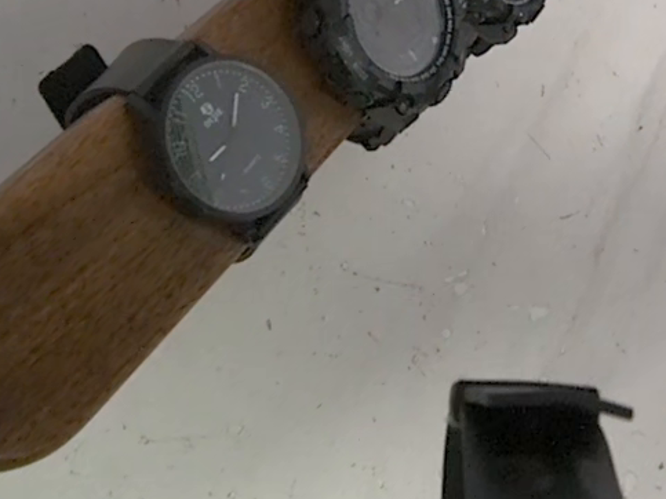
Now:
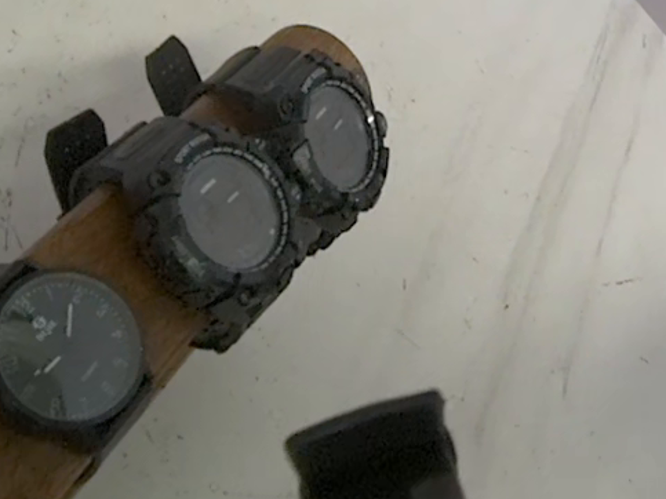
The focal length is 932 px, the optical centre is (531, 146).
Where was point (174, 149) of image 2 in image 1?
out of view
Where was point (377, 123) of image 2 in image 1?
out of view
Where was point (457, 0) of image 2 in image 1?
out of view
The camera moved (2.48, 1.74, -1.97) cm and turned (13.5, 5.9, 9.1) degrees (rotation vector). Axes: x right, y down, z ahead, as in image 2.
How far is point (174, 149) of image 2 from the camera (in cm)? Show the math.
Match in image 1: out of view, so can't triangulate
Estimated depth ≈ 27.5 cm
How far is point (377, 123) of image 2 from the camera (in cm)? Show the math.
Match in image 1: out of view, so can't triangulate
Estimated depth ≈ 34.8 cm
